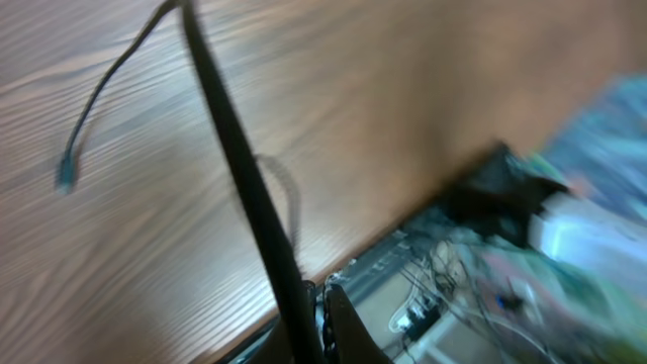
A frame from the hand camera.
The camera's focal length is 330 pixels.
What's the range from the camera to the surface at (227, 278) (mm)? 404 millimeters
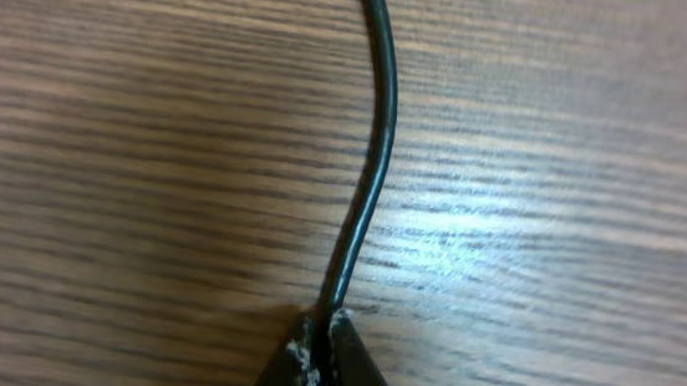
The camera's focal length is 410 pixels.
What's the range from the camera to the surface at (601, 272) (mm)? 107 millimeters
